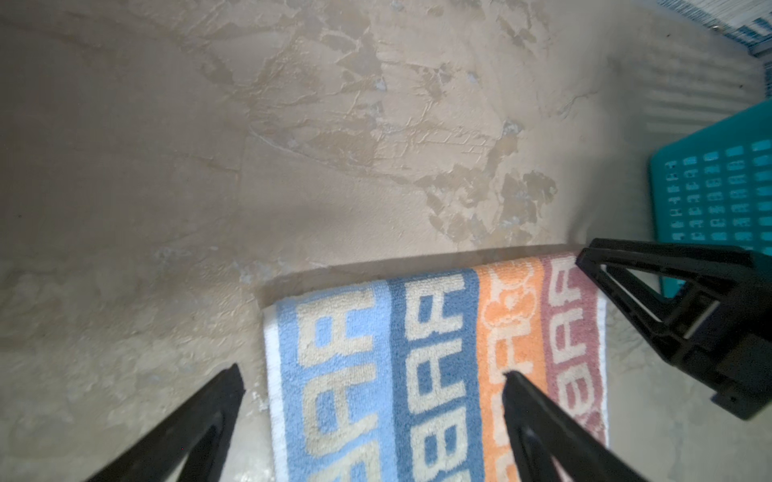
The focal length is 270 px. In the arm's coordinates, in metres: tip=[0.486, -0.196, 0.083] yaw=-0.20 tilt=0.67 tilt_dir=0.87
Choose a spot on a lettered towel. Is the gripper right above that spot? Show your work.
Lettered towel: pixel (390, 357)
Spot straight below the gripper: (330, 343)
Gap right in the image ≈ 0.035 m
Gap up in the image ≈ -0.011 m
Image right, in the arm's axes = (cos(yaw), sin(yaw)) = (cos(-0.20), sin(-0.20)) = (0.980, -0.199)
Image up, in the arm's axes = (-sin(yaw), cos(yaw)) = (0.199, 0.980)
Move = gap right * image right + gap up * image up = 0.035 * (0.980, -0.199) + (-0.011) * (0.199, 0.980) = (0.032, -0.018) m
New position = tip + move = (0.486, -0.196) + (0.032, -0.018) = (0.518, -0.214) m
Length of the move = sqrt(0.032^2 + (-0.018)^2) = 0.037 m
Lined up (within 0.02 m)? 0.037 >= 0.02, so no
